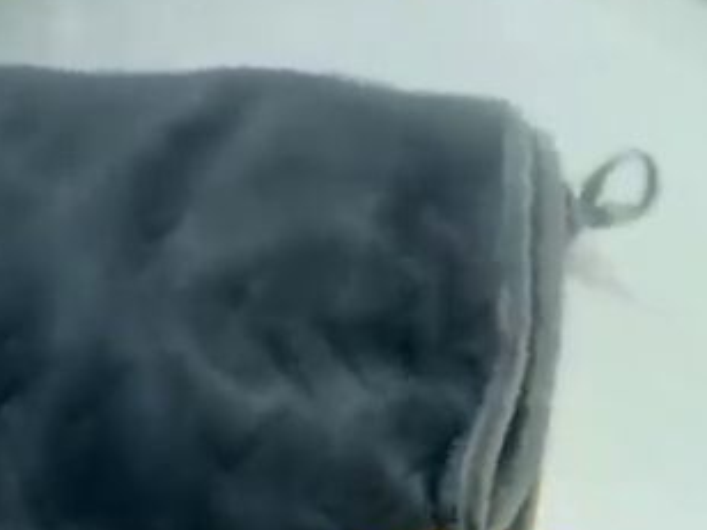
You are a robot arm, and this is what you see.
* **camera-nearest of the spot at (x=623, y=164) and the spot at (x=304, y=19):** the spot at (x=623, y=164)
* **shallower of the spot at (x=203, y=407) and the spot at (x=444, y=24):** the spot at (x=203, y=407)
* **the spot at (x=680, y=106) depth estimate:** 28 cm
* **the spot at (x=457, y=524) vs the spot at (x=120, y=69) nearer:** the spot at (x=457, y=524)
